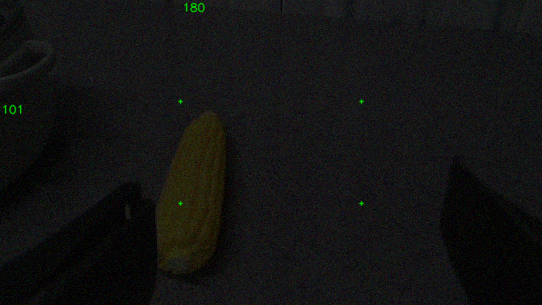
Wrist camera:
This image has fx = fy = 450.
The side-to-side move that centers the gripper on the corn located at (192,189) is 77 mm left.
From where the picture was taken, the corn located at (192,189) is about 343 mm away.
